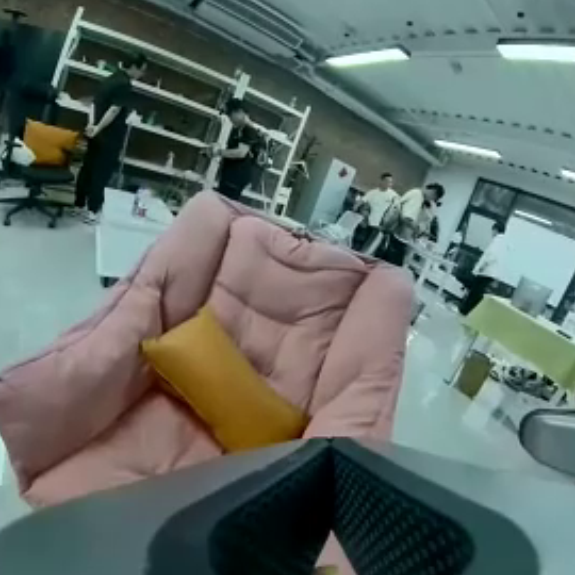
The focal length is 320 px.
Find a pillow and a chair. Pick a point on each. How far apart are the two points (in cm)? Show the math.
Pillow: pixel (218, 380), depth ~ 59.8 cm
Chair: pixel (81, 388), depth ~ 43.1 cm
Difference across the image ~ 18.1 cm
Depth difference = 59.8 - 43.1 = 16.7 cm
Straight-line distance = sqrt(difference across the image**2 + depth difference**2) = sqrt(18.1**2 + 16.7**2) = 24.6 cm
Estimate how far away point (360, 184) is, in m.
5.443
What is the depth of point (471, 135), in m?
4.598
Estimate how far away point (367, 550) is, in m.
0.077
